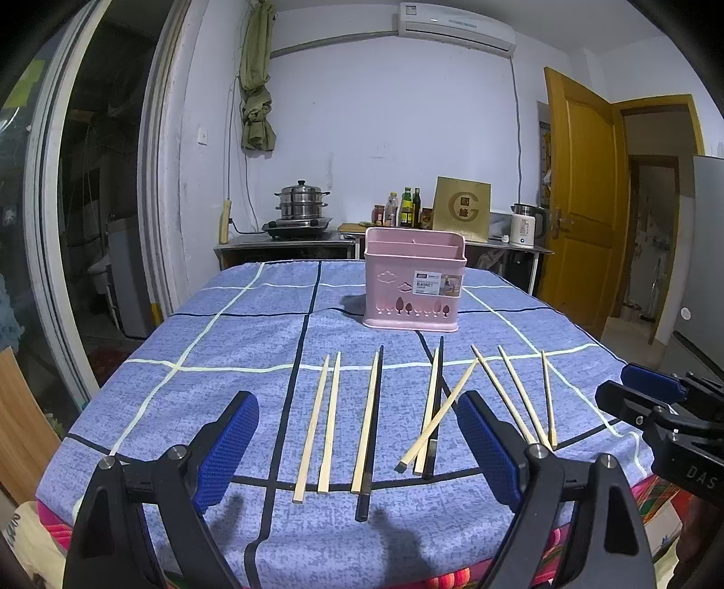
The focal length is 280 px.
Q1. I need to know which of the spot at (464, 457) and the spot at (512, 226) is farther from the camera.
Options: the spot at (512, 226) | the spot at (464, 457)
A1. the spot at (512, 226)

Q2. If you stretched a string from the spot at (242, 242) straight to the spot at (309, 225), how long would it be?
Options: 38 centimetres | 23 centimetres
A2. 38 centimetres

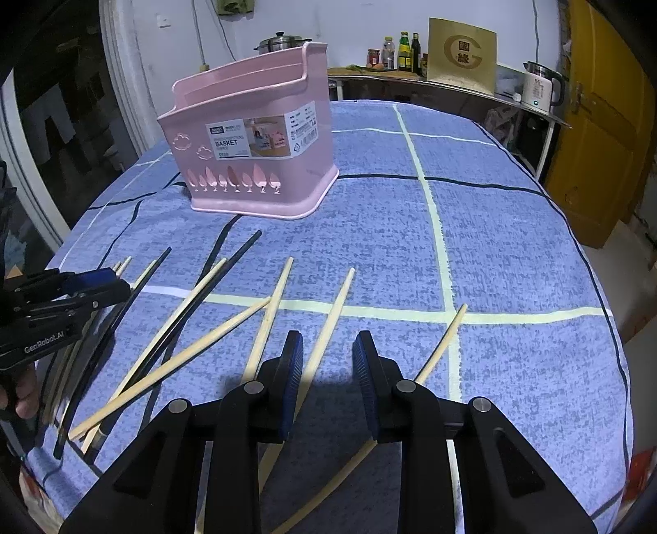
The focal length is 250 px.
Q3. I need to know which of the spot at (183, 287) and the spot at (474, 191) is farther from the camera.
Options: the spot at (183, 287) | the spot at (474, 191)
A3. the spot at (474, 191)

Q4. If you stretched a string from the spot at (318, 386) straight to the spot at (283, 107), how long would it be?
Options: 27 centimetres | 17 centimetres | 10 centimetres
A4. 17 centimetres

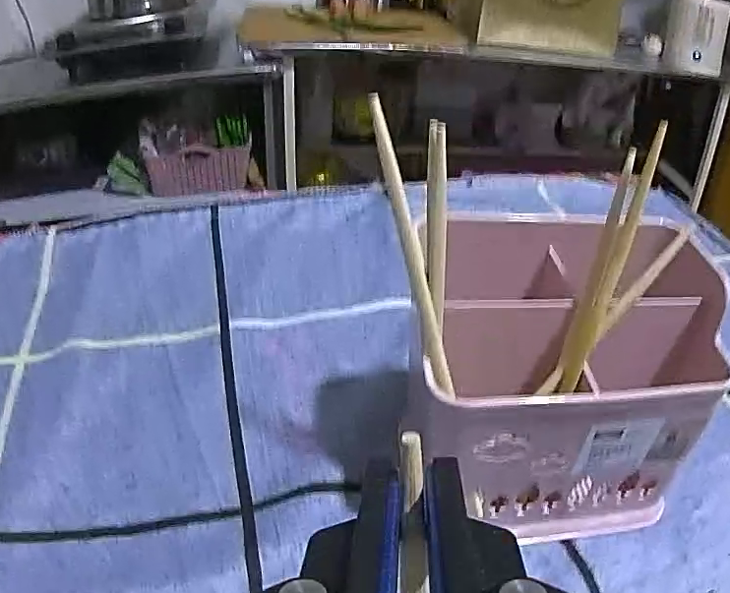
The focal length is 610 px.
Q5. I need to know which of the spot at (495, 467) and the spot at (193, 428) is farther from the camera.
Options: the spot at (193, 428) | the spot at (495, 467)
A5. the spot at (193, 428)

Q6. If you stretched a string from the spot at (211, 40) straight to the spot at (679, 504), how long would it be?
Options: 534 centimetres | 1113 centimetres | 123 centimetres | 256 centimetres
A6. 123 centimetres

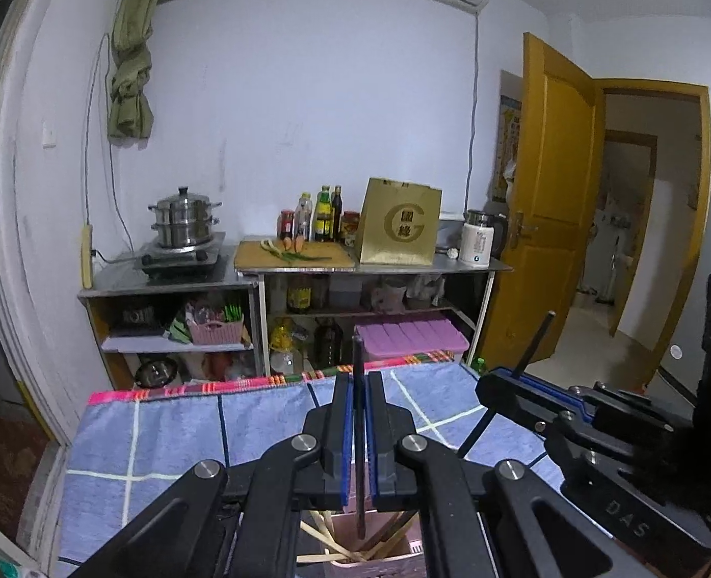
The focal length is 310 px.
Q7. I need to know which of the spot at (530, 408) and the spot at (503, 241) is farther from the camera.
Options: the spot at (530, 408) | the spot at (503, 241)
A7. the spot at (503, 241)

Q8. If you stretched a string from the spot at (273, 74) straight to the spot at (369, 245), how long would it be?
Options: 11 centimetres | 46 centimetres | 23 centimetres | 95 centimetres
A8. 95 centimetres

